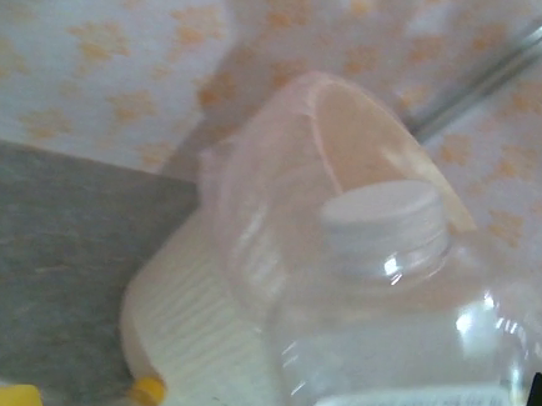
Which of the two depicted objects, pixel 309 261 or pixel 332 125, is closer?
pixel 309 261

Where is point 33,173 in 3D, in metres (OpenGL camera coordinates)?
(-0.257, 0.032, -0.533)

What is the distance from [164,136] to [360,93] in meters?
0.263

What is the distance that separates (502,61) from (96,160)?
22.44 inches

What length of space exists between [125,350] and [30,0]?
1.074 ft

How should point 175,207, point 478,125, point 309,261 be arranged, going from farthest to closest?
point 478,125 → point 175,207 → point 309,261

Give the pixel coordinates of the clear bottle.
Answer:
(408, 340)

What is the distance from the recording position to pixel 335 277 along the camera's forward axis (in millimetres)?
289

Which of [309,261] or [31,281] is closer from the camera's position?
[309,261]

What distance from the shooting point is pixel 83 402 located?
43.1cm

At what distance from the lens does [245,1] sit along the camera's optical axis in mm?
491

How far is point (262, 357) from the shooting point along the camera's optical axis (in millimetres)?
369

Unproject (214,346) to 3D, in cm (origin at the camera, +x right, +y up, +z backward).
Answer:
(-4.6, -11.5, -39.2)

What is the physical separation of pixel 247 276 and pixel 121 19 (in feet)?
0.939

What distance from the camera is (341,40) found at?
1.902ft

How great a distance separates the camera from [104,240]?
1.803 ft

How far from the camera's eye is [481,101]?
0.727 m

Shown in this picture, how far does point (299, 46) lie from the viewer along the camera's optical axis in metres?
0.568
